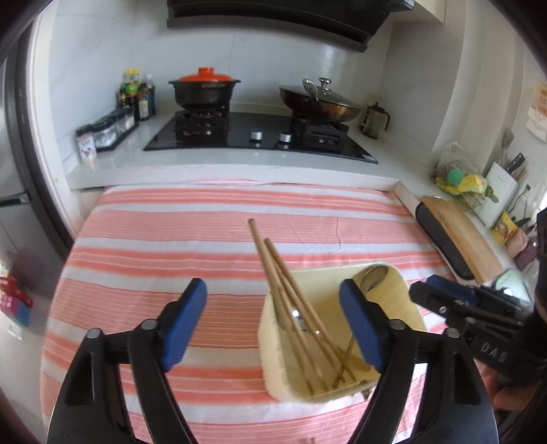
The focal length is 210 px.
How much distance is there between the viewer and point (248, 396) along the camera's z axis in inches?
7.84

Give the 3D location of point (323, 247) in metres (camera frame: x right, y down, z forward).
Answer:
(0.102, 0.041, 0.408)

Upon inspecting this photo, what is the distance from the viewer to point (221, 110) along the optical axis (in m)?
0.64

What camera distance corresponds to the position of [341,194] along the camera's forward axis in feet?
1.84

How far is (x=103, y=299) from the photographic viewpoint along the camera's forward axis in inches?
9.62

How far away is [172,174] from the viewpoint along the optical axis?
468 mm

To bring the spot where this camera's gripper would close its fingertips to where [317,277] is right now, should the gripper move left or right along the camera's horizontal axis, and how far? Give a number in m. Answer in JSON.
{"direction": "right", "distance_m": 0.048}

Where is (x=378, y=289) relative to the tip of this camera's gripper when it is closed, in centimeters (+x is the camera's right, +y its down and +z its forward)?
(13.5, 4.5, 10.3)

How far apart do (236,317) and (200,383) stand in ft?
0.36

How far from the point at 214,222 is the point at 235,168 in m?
0.16

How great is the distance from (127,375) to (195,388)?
0.320 feet

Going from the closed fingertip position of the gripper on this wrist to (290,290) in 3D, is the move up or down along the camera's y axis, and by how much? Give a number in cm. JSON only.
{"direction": "down", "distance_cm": 2.5}

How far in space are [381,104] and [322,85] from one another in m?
0.47

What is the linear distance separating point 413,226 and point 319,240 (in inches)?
13.04

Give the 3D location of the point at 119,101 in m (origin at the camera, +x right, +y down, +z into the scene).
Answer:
(-0.634, -0.517, 0.590)

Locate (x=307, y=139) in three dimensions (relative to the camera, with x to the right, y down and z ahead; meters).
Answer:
(0.125, -0.304, 0.690)

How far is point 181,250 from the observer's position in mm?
349

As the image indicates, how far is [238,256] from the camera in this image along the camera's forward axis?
0.36 m

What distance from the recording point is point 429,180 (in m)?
0.68

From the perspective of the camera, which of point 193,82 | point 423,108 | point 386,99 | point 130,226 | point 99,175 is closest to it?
point 130,226

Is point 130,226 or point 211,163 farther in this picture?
point 211,163

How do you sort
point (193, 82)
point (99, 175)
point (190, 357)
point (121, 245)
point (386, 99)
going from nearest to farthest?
point (190, 357), point (121, 245), point (99, 175), point (193, 82), point (386, 99)

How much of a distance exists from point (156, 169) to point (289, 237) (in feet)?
1.18

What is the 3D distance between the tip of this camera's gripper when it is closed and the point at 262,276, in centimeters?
21.5

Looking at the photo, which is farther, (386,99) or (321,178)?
(386,99)

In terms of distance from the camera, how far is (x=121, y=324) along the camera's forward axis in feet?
0.74

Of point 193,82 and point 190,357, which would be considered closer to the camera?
point 190,357
